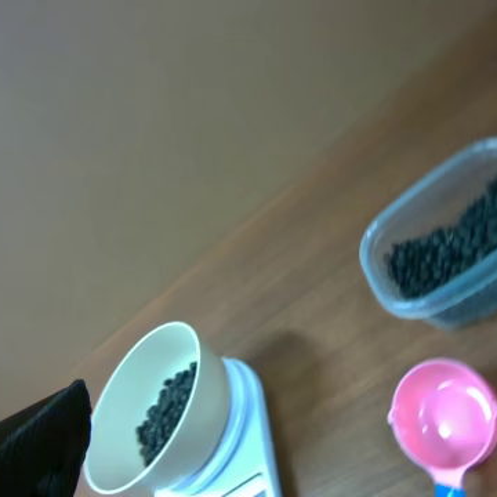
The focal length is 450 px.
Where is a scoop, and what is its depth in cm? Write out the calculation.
Position in the image: (445, 414)
Edge pixels: (406, 455), (492, 392)
Apparent size = sqrt((492 - 406)^2 + (455 - 392)^2) = 107 px
Real size: about 7.4 cm
Distance = focal length * real size / apparent size = 450 * 7.4 / 107 = 31.1 cm
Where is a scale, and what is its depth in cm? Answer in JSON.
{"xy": [236, 475], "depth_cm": 41.0}
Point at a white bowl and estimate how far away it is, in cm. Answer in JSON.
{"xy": [163, 354], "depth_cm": 50.5}
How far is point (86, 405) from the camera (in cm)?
9.4
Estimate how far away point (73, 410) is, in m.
0.089
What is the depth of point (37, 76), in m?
0.538
